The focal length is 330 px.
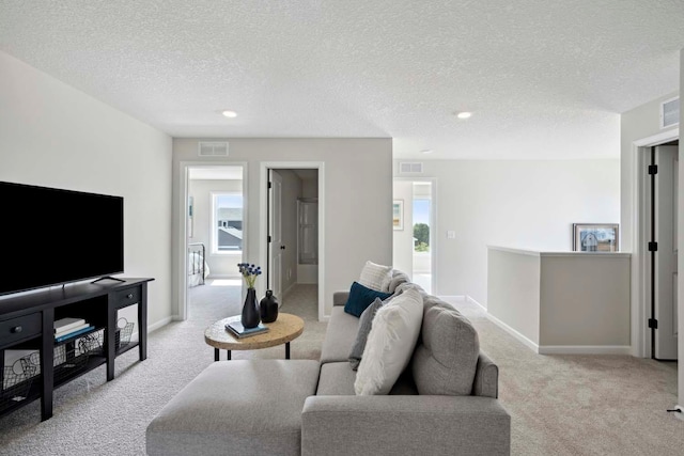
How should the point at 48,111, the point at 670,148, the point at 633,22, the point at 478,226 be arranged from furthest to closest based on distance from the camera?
the point at 478,226 > the point at 670,148 > the point at 48,111 > the point at 633,22

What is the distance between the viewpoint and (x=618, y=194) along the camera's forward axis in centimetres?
568

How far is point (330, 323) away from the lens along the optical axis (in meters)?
2.75

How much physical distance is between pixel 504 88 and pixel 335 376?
264 centimetres

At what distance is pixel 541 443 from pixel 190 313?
14.1ft

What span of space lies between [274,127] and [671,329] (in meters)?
4.58

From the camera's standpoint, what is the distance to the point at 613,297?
11.0 feet

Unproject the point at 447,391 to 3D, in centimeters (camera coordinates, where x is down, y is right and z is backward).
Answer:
(65, 42, -132)

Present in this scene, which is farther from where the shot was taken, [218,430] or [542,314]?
[542,314]

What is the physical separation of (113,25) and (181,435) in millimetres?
2213

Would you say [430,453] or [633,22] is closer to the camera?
[430,453]

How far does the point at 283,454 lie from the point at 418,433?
0.54 meters

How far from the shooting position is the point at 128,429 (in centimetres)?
202

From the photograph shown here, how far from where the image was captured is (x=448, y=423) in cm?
120

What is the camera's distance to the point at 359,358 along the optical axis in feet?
6.01

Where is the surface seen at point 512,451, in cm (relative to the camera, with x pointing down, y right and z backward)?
(124, 95, -185)

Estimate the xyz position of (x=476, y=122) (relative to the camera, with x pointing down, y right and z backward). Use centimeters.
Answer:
(-118, 150, -373)

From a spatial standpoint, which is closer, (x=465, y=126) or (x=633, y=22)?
(x=633, y=22)

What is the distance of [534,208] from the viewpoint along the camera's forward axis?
5715mm

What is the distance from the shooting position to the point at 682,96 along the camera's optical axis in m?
2.25

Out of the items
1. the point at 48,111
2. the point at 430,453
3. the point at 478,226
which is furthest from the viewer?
the point at 478,226

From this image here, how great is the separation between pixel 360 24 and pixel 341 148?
2.45 meters

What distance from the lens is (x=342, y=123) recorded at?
3.77 metres
